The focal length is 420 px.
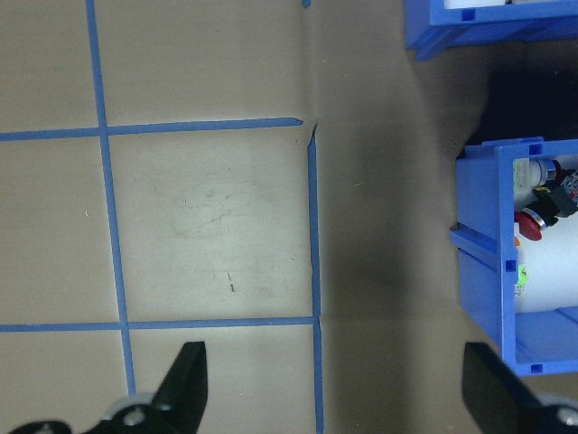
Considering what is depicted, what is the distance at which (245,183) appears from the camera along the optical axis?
1.586ft

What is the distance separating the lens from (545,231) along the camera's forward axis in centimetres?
47.2

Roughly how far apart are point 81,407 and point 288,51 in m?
0.509

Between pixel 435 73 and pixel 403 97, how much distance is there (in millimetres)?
42

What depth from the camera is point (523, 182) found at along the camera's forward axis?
41.4 centimetres

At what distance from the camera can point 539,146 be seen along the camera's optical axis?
0.336 meters

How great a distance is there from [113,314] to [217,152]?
23.8 cm

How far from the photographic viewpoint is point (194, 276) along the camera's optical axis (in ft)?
1.649

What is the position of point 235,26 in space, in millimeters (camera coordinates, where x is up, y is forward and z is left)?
(209, 458, 63)

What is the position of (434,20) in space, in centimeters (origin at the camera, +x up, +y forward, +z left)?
(15.2, 32.1, -10.9)

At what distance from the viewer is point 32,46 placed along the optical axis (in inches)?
18.46

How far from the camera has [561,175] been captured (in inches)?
16.83

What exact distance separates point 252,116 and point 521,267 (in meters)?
0.343

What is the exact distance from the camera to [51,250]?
50.5cm

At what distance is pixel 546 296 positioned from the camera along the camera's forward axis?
18.98 inches

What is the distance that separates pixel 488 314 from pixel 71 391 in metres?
0.506

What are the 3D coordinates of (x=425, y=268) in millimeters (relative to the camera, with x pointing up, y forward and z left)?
(-61, 491, -156)

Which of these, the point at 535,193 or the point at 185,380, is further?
the point at 535,193

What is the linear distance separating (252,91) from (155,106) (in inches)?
4.38

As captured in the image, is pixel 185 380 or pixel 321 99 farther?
pixel 321 99
